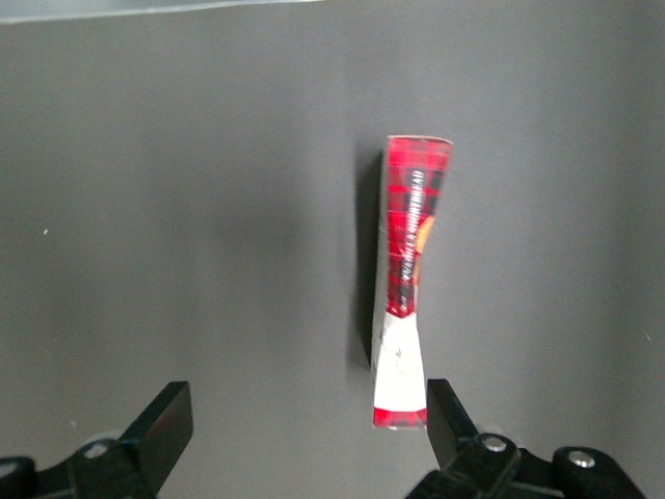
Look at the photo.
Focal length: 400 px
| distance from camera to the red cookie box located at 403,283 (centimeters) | 28 |
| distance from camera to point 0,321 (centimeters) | 41 |
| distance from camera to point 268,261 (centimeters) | 39 |
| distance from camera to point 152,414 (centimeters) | 12 |
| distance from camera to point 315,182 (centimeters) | 38 |
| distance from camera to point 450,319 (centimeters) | 39 |
